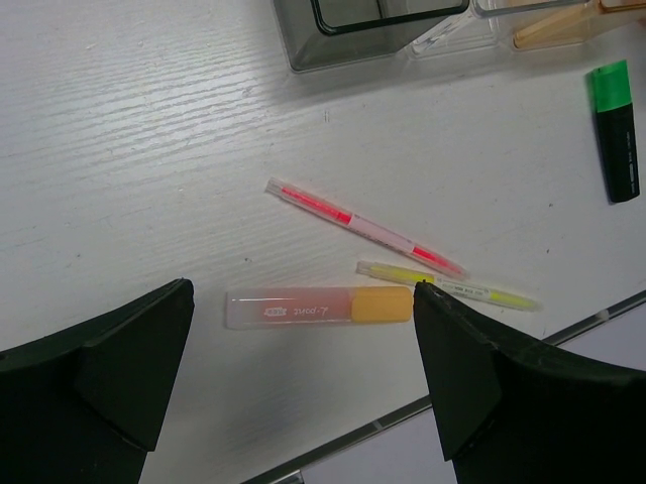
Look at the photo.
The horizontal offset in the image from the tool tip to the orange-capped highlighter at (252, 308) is 3.2 cm left.
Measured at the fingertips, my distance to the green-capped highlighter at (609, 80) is 29.7 cm.
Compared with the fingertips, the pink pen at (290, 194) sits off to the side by 1.0 cm left.
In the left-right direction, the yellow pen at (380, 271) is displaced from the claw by 4.7 cm right.
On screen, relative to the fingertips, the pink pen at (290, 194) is higher.
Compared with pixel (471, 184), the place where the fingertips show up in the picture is lower.
